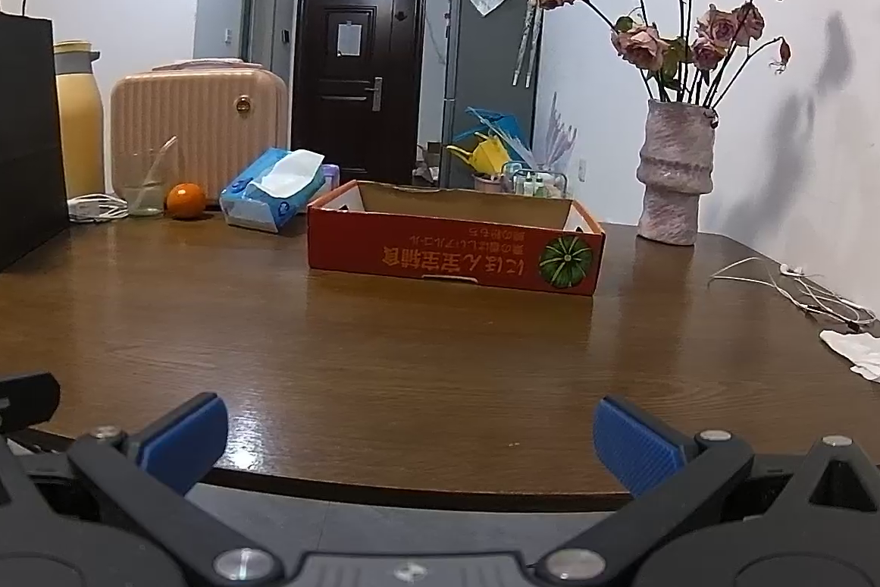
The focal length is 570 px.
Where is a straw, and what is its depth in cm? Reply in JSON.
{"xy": [146, 189], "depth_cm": 83.5}
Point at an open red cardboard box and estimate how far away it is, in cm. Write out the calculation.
Pixel: (455, 250)
Edge pixels: (307, 220), (603, 251)
Span in pixels = √((603 − 307)² + (251 − 220)²) = 298 px
Real span ≈ 32.3 cm
Depth = focal length × real span / span in pixels = 570 × 32.3 / 298 = 61.8 cm
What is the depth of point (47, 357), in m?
0.372
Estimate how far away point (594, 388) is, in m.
0.397
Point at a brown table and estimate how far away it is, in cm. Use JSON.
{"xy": [411, 347], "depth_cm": 45.4}
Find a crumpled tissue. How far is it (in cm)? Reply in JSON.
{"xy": [866, 356], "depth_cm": 43.4}
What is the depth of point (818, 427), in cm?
33.3
